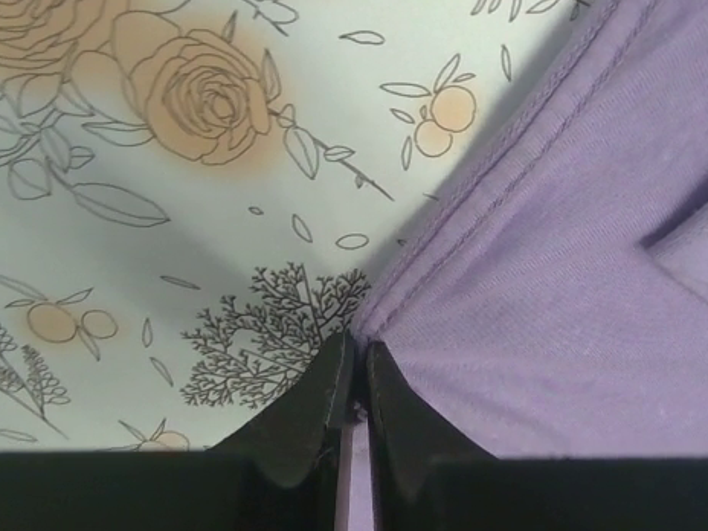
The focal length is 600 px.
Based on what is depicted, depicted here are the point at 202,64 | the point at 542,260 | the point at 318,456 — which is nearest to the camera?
the point at 318,456

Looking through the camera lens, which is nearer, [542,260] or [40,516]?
[40,516]

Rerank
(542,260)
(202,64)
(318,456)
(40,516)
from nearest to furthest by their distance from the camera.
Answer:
(40,516) < (318,456) < (202,64) < (542,260)

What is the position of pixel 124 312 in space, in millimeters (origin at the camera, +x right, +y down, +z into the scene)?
(-55, 11, 144)

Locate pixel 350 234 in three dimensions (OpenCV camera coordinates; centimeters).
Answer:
(-0.1, -0.7, 14.0)

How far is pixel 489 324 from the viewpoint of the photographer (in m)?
0.15

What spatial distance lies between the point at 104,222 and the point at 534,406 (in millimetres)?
121

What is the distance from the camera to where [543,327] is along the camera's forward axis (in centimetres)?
15.1

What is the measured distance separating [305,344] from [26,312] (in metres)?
0.07

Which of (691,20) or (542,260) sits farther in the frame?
(542,260)

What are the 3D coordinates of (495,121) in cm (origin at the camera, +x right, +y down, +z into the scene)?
(3.1, -3.1, 13.1)

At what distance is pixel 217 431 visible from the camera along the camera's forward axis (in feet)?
0.54

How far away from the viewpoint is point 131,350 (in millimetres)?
150

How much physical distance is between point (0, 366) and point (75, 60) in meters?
0.08

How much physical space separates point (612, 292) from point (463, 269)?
0.04 m

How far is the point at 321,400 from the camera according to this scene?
9.9cm

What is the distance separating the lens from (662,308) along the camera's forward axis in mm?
154

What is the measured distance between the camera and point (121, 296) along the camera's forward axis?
14.3 centimetres

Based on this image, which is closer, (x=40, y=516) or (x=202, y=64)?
(x=40, y=516)

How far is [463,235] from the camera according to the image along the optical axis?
139 millimetres

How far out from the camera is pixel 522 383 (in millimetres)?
161

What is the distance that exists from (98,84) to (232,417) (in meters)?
0.09
